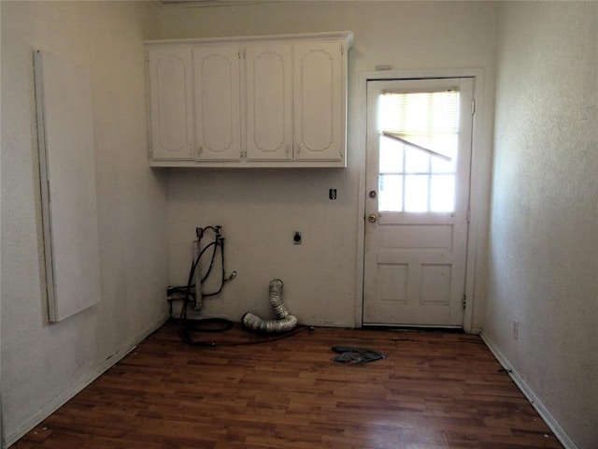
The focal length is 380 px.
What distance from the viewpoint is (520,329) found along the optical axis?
8.12 ft

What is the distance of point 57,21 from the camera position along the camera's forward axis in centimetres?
217

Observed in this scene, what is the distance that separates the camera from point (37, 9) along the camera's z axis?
6.66 feet

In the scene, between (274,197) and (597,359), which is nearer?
(597,359)

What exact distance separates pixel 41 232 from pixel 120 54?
4.83 ft

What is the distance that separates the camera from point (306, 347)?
10.0 ft

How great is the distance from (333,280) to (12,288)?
2.33m

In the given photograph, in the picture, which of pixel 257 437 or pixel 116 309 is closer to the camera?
pixel 257 437

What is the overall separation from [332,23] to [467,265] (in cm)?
235

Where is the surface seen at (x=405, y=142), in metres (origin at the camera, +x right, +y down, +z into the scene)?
(0.91, -0.69, 3.22)

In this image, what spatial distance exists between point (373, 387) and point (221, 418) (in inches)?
37.9

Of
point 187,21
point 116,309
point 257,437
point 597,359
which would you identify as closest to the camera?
point 597,359

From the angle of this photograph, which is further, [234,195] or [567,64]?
[234,195]

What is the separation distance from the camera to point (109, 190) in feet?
8.80

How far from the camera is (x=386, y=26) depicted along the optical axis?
10.4 feet

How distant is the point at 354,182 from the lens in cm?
331

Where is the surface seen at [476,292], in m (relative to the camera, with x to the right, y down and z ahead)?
(1.53, 0.58, 3.27)

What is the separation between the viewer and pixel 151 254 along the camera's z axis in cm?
329

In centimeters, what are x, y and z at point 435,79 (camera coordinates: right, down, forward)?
(113, -120, 315)

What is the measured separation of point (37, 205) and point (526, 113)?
9.75ft

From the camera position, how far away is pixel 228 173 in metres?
3.45

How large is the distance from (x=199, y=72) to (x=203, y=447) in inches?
104

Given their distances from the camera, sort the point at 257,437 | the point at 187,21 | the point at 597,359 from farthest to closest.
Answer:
the point at 187,21
the point at 257,437
the point at 597,359
